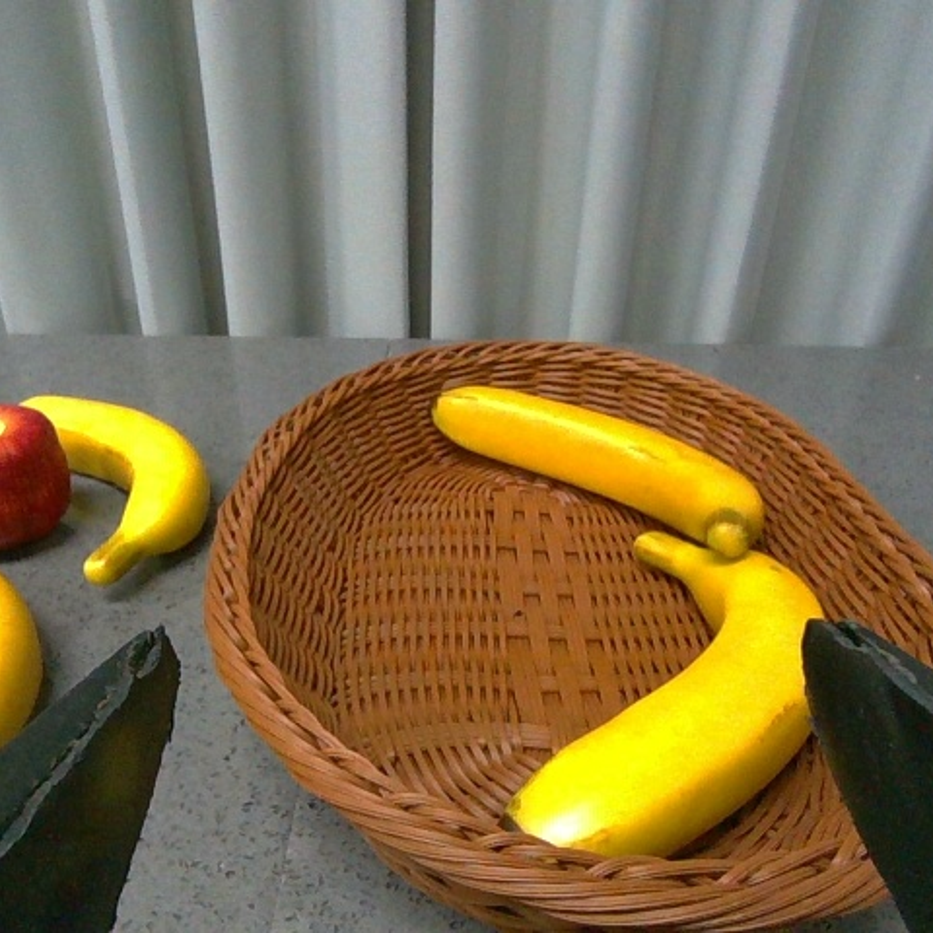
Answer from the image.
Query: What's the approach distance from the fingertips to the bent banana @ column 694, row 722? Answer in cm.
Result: 8.6
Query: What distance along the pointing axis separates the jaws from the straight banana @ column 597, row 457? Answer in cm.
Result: 26.0
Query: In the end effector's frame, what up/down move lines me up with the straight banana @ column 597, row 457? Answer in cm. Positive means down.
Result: +11.4
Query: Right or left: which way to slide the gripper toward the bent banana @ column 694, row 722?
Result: right
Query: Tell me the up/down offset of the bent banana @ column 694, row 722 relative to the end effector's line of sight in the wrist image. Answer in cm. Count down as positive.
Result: +10.8
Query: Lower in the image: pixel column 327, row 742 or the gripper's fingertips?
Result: pixel column 327, row 742
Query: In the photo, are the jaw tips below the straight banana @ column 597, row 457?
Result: yes
